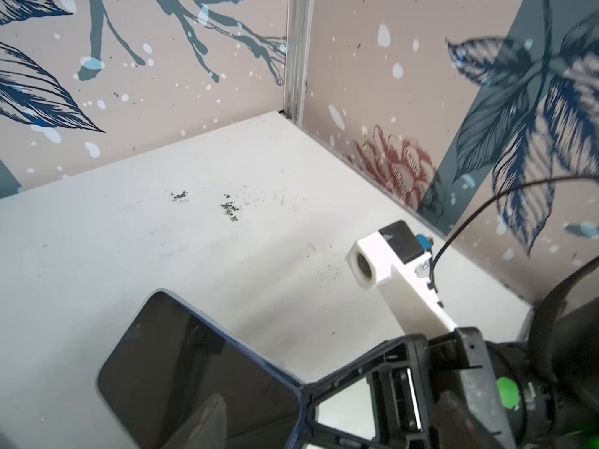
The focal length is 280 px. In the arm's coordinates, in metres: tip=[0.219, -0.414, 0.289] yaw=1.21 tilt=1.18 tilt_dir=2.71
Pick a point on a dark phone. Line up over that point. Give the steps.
Dark phone: at (173, 362)
Spot straight below the gripper: (305, 443)
Offset right in the image ≈ -0.085 m
Offset up in the image ≈ 0.045 m
Image right, in the arm's axes = (cos(yaw), sin(yaw)) = (cos(1.21), sin(1.21)) = (0.353, 0.936)
Image up, in the arm's axes = (-sin(yaw), cos(yaw)) = (-0.936, 0.353)
Move = offset right * image right + offset up * image up = -0.085 * (0.353, 0.936) + 0.045 * (-0.936, 0.353) = (-0.072, -0.064) m
Target = tip + move = (0.219, -0.414) + (-0.072, -0.064) = (0.147, -0.478) m
Distance to move = sqrt((-0.072)^2 + (-0.064)^2) = 0.096 m
Lined up before moving (within 0.02 m)? 0.096 >= 0.02, so no
